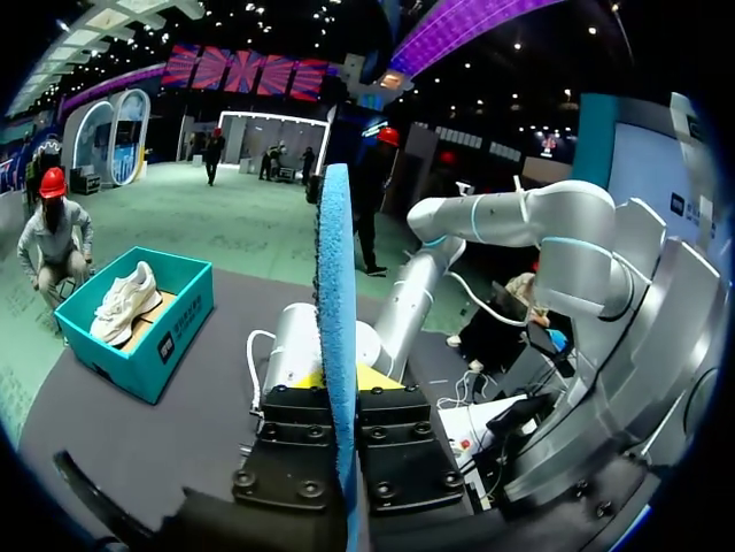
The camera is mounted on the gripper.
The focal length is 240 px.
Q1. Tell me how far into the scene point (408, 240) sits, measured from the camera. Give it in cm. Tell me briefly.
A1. Along the camera's viewing axis, point (408, 240) is 456.1 centimetres out.

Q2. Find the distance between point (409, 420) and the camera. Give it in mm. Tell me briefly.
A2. In camera coordinates, point (409, 420) has a depth of 75 millimetres.

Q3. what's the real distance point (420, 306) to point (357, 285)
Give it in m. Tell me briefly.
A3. The distance of point (420, 306) from point (357, 285) is about 2.142 metres.

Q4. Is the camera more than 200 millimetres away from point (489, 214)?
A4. Yes.

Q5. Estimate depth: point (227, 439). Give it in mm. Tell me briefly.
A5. Point (227, 439) lies at roughly 318 millimetres from the camera.

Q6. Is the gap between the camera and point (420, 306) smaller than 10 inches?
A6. No.

